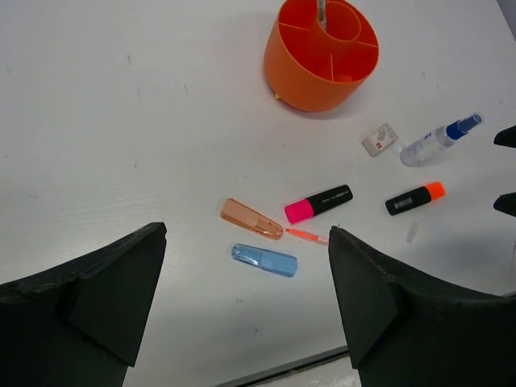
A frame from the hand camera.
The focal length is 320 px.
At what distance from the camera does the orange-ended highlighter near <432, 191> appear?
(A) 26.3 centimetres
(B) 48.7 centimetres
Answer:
B
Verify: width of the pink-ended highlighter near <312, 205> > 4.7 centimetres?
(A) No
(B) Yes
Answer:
A
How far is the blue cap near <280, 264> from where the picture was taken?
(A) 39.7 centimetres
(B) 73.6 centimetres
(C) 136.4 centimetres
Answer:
A
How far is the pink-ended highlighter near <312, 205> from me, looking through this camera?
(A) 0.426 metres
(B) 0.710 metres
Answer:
A
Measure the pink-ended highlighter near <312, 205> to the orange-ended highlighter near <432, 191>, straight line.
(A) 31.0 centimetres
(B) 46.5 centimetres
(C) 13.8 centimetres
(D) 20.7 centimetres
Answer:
D
